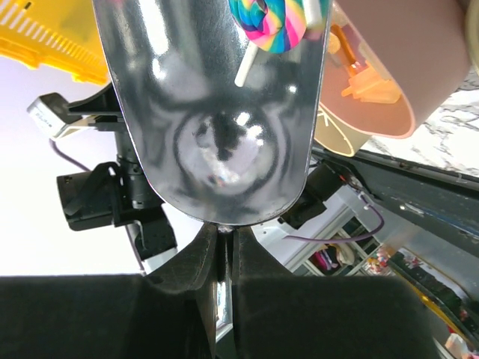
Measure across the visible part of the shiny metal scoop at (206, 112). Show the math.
Real size ≈ 5.8 cm
Edge pixels: (123, 112), (315, 112)
Size in the image = 315 − 123 = 192 px
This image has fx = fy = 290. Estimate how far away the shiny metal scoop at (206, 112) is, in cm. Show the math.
Depth = focal length × real size ÷ size in the image = 290 × 5.8 ÷ 192 = 8.8 cm
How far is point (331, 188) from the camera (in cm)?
57.2
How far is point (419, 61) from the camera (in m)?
0.118
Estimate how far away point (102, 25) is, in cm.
7.4
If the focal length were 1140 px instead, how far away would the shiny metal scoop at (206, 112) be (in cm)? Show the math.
Depth = focal length × real size ÷ size in the image = 1140 × 5.8 ÷ 192 = 34.4 cm
